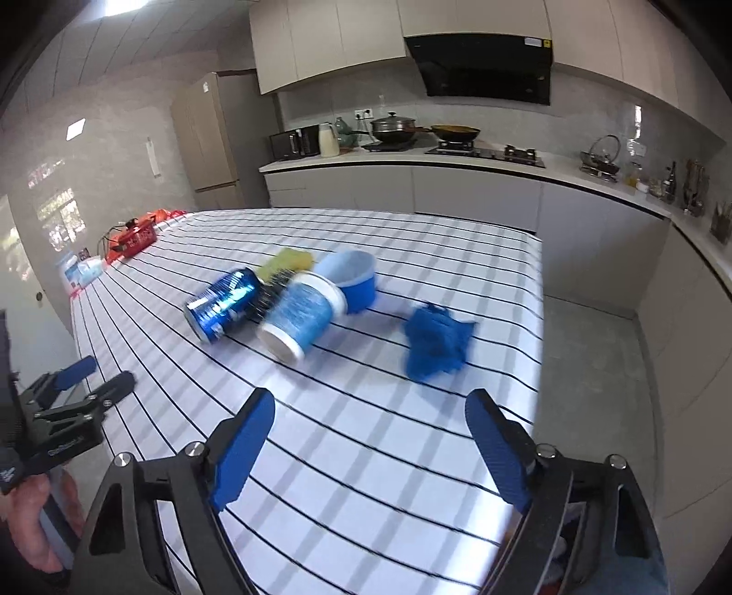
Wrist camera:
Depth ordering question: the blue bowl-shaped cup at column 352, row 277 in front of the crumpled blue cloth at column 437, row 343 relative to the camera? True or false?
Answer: false
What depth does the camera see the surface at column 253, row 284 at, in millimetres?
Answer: 343 millimetres
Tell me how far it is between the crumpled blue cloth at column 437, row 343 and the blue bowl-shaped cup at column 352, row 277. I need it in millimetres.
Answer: 160 millimetres
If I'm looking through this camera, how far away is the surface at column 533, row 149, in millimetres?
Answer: 1284 millimetres
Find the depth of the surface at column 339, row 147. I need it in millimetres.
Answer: 1768 millimetres
